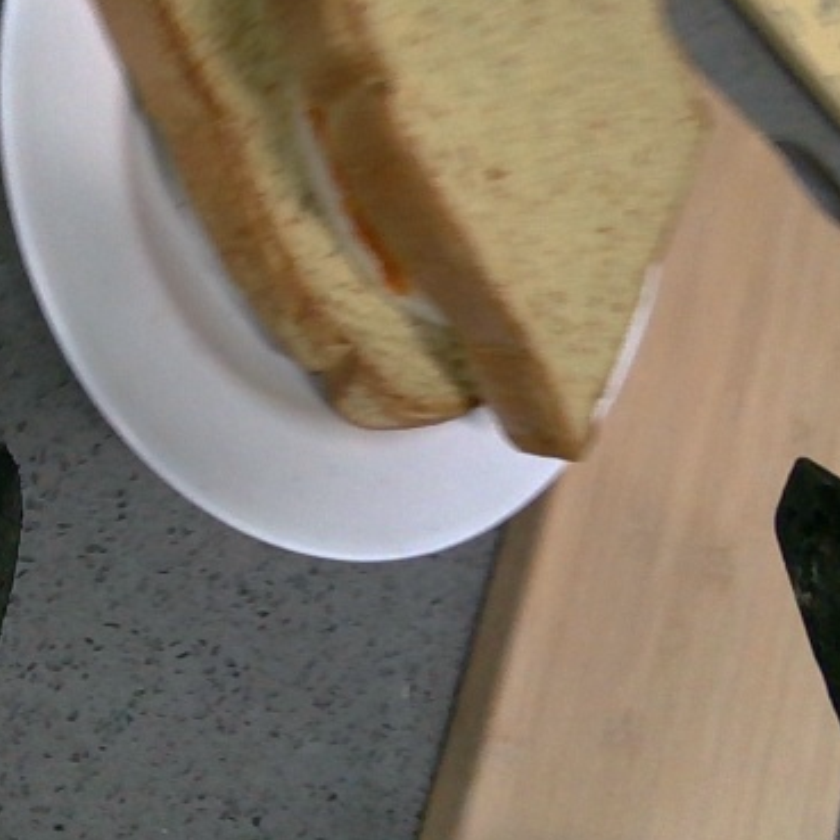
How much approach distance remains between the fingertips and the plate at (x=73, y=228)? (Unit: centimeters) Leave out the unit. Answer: 7.7
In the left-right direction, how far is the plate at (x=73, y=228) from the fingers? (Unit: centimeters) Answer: 5.2 to the left
